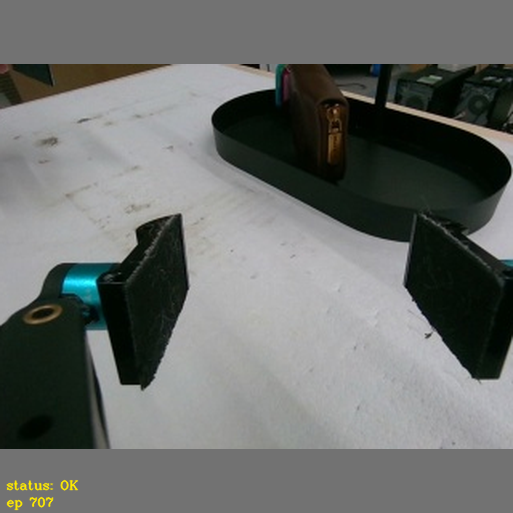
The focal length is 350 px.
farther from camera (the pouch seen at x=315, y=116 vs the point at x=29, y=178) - The point at x=29, y=178.
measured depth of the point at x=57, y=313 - 0.070 meters.
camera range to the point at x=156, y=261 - 0.085 meters.
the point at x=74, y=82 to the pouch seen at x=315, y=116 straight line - 1.941 meters.
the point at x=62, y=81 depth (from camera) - 1.751 meters.
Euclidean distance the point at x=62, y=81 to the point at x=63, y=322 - 2.117 meters.
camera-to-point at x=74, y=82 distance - 1.772 meters.
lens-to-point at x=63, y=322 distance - 0.067 meters.
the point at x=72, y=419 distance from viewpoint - 0.048 meters.
